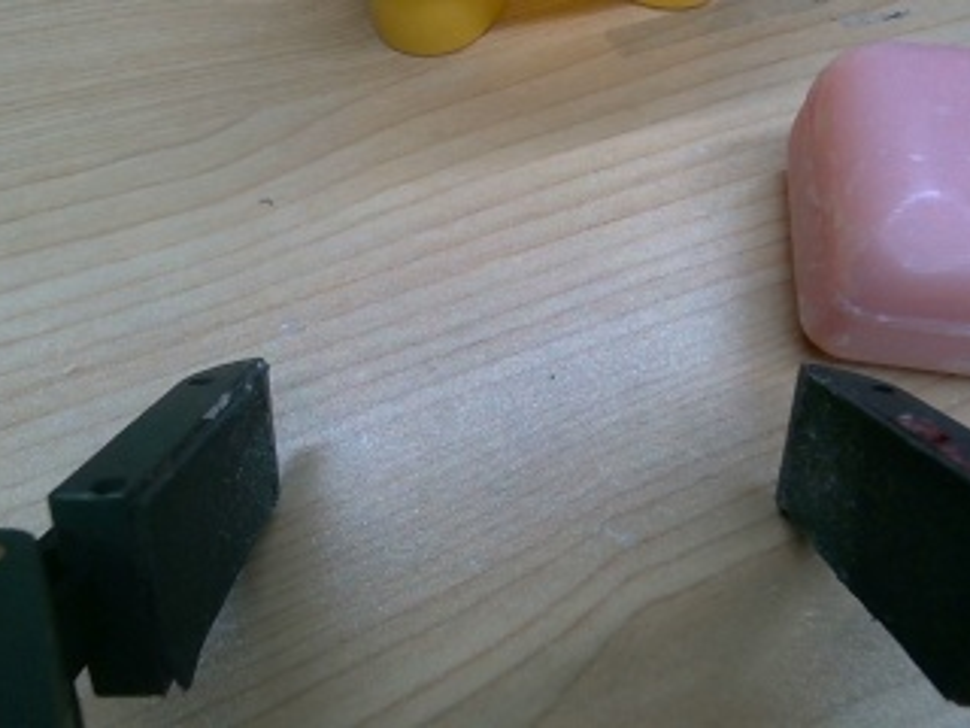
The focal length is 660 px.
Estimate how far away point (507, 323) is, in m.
0.117
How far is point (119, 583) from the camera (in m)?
0.061
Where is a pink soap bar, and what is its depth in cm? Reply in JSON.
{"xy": [947, 141], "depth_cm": 9.9}
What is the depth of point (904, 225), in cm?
9.4
